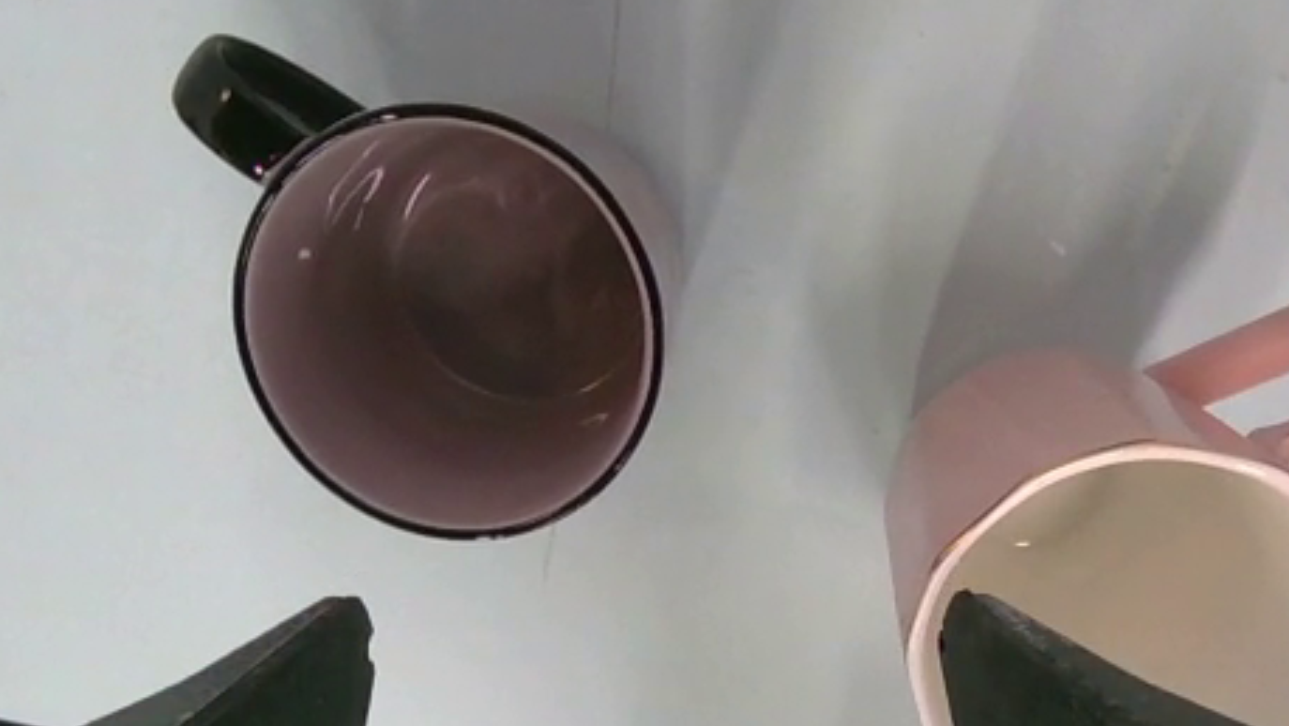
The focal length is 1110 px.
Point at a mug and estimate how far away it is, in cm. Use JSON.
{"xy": [460, 271], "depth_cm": 29.8}
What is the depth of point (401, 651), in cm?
34.8
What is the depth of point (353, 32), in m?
0.283
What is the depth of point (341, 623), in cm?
13.6
